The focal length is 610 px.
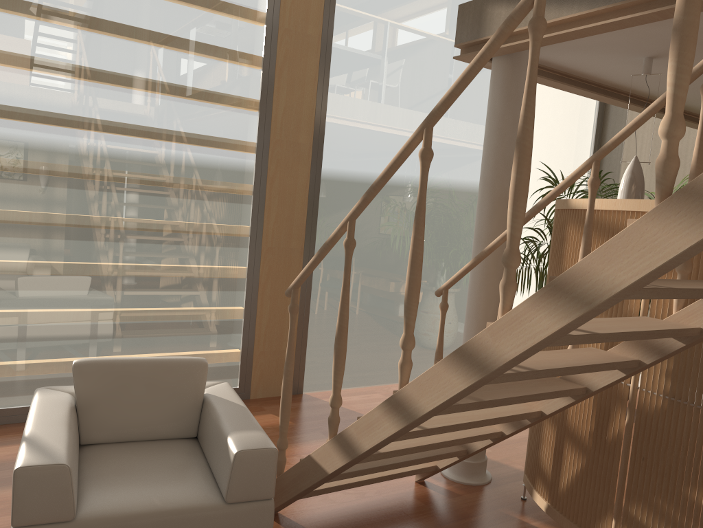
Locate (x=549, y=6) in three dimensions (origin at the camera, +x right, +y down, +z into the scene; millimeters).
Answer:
(951, -1235, 2924)

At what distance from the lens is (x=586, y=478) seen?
2756mm

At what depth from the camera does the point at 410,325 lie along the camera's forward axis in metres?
2.09

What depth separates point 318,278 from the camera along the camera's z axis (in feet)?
15.9

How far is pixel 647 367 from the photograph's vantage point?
236 centimetres

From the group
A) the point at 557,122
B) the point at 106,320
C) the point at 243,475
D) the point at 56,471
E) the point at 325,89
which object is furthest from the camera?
the point at 557,122

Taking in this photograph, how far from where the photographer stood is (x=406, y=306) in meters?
2.09

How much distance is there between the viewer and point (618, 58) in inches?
136

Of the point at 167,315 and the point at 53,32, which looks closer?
the point at 53,32

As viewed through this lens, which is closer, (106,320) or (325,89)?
(106,320)

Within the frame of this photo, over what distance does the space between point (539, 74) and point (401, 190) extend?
66.5 inches

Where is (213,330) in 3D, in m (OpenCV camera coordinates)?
(-1.00, 0.48, 4.41)

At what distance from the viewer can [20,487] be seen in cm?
195

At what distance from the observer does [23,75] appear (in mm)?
3571

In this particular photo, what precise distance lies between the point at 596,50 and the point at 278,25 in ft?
7.29

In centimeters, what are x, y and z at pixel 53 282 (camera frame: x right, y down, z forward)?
(-186, 12, 379)

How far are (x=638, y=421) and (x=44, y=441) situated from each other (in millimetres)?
2308

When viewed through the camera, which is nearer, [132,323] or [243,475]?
[243,475]

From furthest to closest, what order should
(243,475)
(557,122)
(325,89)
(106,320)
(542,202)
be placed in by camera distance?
(557,122)
(325,89)
(106,320)
(542,202)
(243,475)

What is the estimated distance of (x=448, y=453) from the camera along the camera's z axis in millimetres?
3031

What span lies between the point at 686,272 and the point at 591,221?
1.50ft

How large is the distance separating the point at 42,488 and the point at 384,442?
115 centimetres

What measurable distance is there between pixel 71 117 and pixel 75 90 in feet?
0.55
